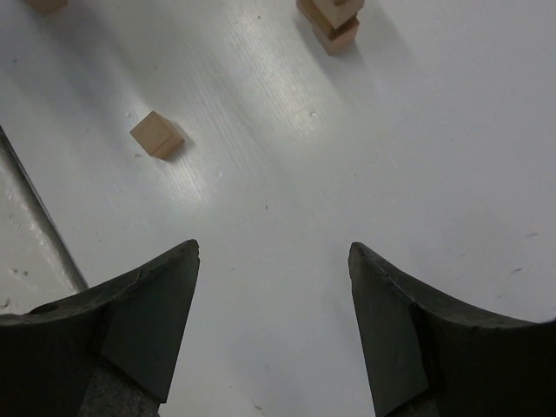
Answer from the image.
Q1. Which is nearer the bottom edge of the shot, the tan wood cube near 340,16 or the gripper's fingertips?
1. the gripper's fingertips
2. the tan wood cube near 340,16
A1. 1. the gripper's fingertips

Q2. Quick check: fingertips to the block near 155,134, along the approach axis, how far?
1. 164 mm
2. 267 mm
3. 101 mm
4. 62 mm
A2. 1. 164 mm

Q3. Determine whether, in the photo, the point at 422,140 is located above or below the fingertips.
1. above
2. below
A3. 1. above

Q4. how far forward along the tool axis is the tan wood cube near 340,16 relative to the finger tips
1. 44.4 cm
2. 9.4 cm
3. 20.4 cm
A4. 3. 20.4 cm

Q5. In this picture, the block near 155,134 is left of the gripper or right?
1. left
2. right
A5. 1. left

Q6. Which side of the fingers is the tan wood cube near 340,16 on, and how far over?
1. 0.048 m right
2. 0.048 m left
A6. 1. 0.048 m right

